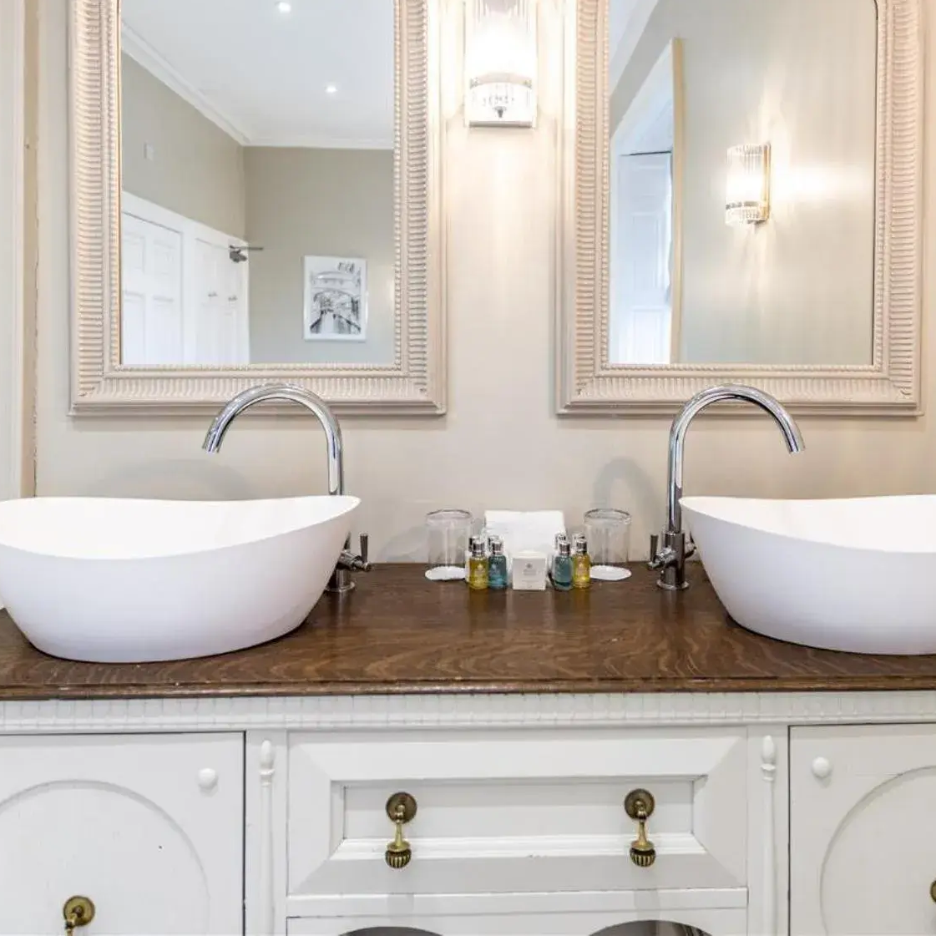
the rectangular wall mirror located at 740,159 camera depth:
163 centimeters.
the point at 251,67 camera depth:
160 centimeters.
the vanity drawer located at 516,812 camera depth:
111 centimeters.
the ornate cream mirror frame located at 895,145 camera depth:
163 centimeters.
